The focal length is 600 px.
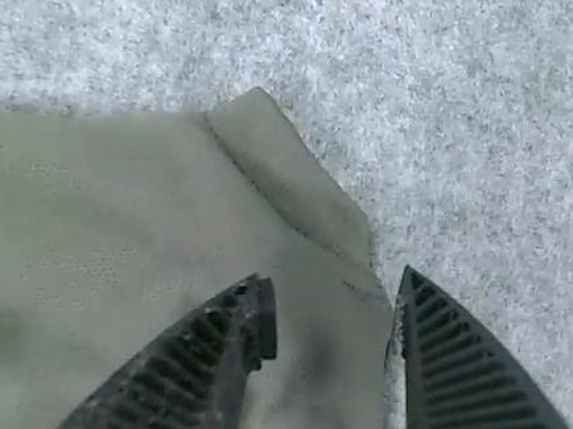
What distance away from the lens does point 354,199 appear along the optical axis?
0.642 feet

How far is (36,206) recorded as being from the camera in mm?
174

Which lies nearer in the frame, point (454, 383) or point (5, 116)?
point (454, 383)

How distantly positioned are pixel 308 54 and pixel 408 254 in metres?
0.074

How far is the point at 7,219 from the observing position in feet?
0.566

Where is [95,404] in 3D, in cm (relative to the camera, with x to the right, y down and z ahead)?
(-2.9, 2.9, 9.3)

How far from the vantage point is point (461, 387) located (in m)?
0.097

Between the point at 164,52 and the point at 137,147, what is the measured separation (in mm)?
31

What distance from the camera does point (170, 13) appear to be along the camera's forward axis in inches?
7.35

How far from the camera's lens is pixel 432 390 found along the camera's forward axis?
0.097m

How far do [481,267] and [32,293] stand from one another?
14.1 centimetres

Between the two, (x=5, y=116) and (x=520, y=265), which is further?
(x=520, y=265)

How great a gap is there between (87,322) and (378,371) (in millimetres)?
86

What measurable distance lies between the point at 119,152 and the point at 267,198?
4.6cm

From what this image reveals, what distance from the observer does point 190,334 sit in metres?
0.112

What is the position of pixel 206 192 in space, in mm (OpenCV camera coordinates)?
(-24, -7, 180)

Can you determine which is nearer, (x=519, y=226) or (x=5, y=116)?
(x=5, y=116)

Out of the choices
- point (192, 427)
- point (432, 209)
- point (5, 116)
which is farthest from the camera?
point (432, 209)

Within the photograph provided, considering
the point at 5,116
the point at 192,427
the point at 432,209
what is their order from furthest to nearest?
the point at 432,209 > the point at 5,116 > the point at 192,427

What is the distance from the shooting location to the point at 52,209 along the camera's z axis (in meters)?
0.175

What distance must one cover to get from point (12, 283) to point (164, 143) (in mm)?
58

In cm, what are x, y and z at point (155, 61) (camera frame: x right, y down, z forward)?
(-4.0, -4.7, 18.4)

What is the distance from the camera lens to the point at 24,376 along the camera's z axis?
170 millimetres
